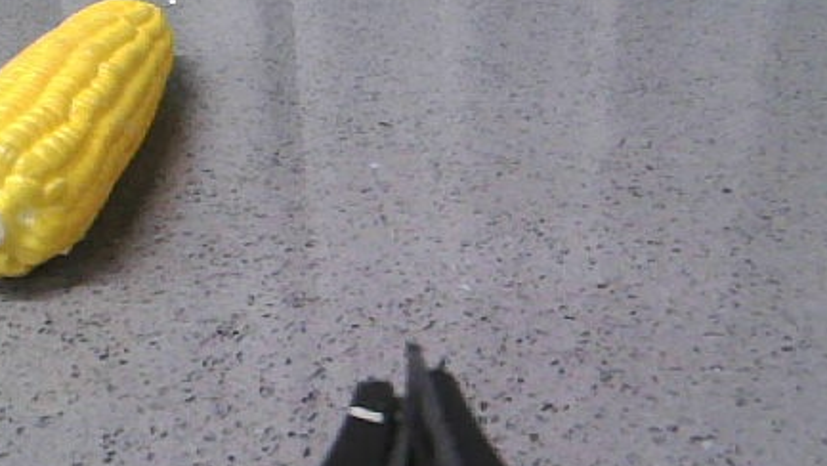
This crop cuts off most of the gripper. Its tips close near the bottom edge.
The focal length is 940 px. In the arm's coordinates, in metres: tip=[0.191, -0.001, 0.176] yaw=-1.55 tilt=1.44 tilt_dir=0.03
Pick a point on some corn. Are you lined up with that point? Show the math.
Corn: pixel (42, 134)
Going straight down, the gripper lands: below the picture
Error right in the picture ≈ -0.103 m
Error up in the picture ≈ 0.151 m
Picture right, in the arm's axes = (cos(yaw), sin(yaw)) = (cos(-1.55), sin(-1.55)) = (0.021, -1.000)
Picture up, in the arm's axes = (-sin(yaw), cos(yaw)) = (1.000, 0.021)
Move = error right × picture right + error up × picture up = -0.103 × (0.021, -1.000) + 0.151 × (1.000, 0.021) = (0.149, 0.106) m
Goal = tip + move = (0.191, -0.001) + (0.149, 0.106) = (0.340, 0.105) m
Distance to move = √(0.149² + 0.106²) = 0.183 m
Lined up (within 0.02 m)? 0.183 ≥ 0.02, so no
